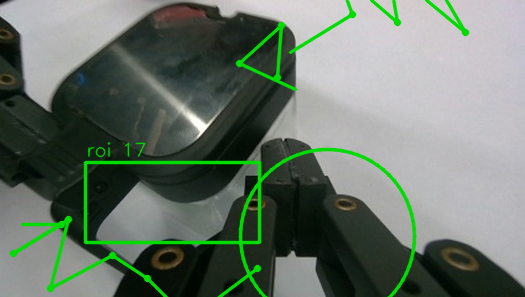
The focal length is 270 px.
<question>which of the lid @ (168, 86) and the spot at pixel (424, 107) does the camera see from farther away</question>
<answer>The spot at pixel (424, 107).</answer>
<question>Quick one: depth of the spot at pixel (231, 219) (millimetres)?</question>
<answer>66 millimetres.</answer>
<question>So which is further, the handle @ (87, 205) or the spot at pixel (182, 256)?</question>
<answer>The handle @ (87, 205).</answer>
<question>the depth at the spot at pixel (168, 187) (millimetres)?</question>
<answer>88 millimetres.</answer>
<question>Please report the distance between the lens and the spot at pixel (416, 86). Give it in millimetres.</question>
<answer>179 millimetres.</answer>
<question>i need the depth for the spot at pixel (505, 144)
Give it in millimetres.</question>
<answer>146 millimetres.</answer>
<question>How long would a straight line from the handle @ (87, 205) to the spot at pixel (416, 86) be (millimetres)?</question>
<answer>195 millimetres.</answer>
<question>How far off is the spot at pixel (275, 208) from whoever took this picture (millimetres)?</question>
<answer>70 millimetres.</answer>
